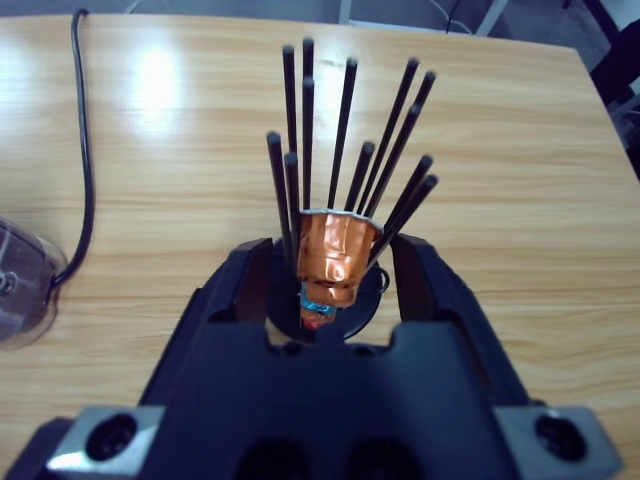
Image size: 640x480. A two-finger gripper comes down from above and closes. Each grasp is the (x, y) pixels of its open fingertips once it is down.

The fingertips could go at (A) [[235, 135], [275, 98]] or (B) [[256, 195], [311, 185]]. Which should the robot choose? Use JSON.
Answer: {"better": "B", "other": "misses"}

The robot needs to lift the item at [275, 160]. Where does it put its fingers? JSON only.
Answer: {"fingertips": [[253, 209], [321, 196]]}

